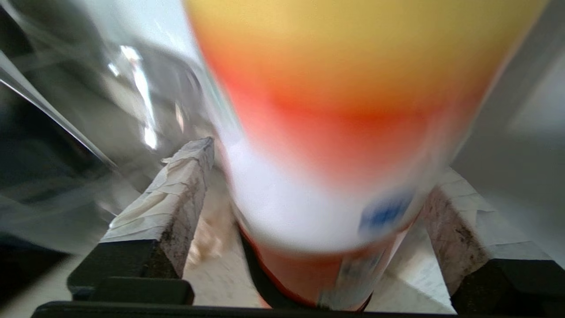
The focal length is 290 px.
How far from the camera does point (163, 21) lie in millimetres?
224

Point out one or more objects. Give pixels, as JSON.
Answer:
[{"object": "yellow-capped bottle", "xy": [335, 133]}]

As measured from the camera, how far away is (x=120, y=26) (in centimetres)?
26.1
